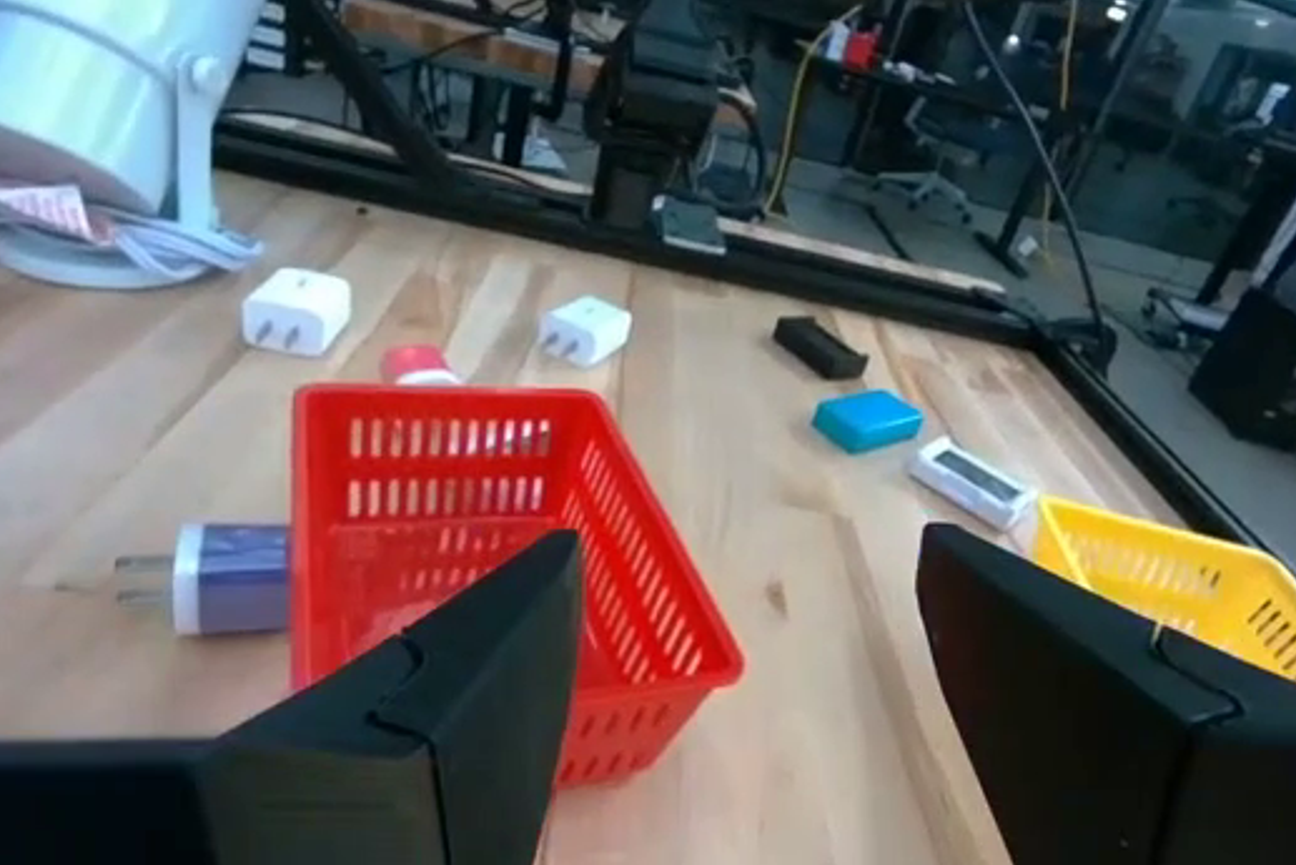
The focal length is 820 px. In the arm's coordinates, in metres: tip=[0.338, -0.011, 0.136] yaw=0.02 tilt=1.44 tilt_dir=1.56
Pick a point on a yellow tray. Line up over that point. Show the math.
Yellow tray: pixel (1201, 585)
Going straight down, the gripper lands: below the picture
Error right in the picture ≈ 0.244 m
Error up in the picture ≈ 0.196 m
Picture right, in the arm's axes = (cos(yaw), sin(yaw)) = (cos(0.02), sin(0.02)) = (1.000, 0.020)
Picture up, in the arm's axes = (-sin(yaw), cos(yaw)) = (-0.020, 1.000)
Move = error right × picture right + error up × picture up = 0.244 × (1.000, 0.020) + 0.196 × (-0.020, 1.000) = (0.240, 0.201) m
Goal = tip + move = (0.338, -0.011) + (0.240, 0.201) = (0.578, 0.190) m
Length of the move = √(0.240² + 0.201²) = 0.313 m
Lined up already (within 0.02 m)? 0.313 ≥ 0.02, so no
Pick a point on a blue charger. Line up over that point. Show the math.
Blue charger: pixel (866, 422)
Going straight down, the gripper lands: below the picture
Error right in the picture ≈ 0.119 m
Error up in the picture ≈ 0.329 m
Picture right, in the arm's axes = (cos(yaw), sin(yaw)) = (cos(0.02), sin(0.02)) = (1.000, 0.020)
Picture up, in the arm's axes = (-sin(yaw), cos(yaw)) = (-0.020, 1.000)
Move = error right × picture right + error up × picture up = 0.119 × (1.000, 0.020) + 0.329 × (-0.020, 1.000) = (0.112, 0.331) m
Goal = tip + move = (0.338, -0.011) + (0.112, 0.331) = (0.450, 0.320) m
Length of the move = √(0.112² + 0.331²) = 0.349 m
Lined up already (within 0.02 m)? 0.349 ≥ 0.02, so no
